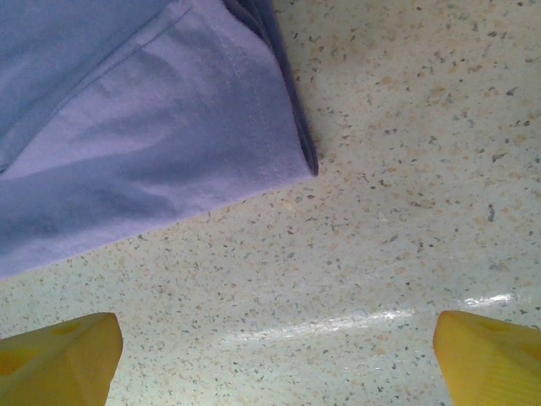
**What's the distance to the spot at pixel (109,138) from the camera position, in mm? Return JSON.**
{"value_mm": 185}

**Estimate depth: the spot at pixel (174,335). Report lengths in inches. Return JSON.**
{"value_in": 8.6}

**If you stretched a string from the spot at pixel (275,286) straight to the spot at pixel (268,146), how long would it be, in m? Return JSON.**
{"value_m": 0.078}

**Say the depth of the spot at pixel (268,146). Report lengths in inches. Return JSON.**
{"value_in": 6.1}

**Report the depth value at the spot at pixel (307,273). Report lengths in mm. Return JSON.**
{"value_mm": 177}

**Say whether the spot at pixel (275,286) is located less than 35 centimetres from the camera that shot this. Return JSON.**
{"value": true}

